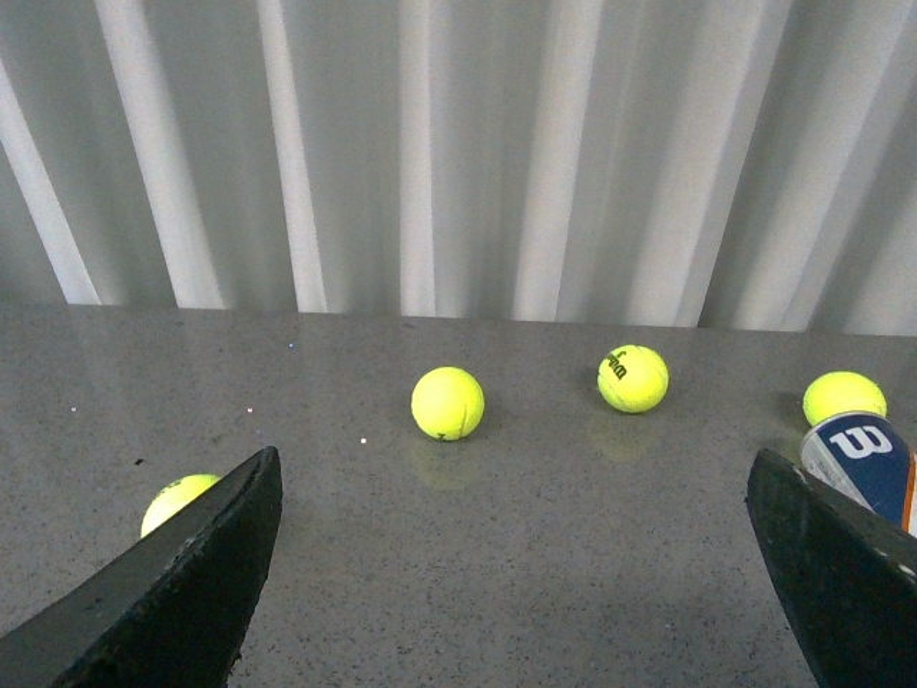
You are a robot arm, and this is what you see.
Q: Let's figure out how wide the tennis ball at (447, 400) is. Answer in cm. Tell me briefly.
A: 6.5 cm, roughly.
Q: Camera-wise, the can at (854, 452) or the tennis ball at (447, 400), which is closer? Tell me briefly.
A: That's the can.
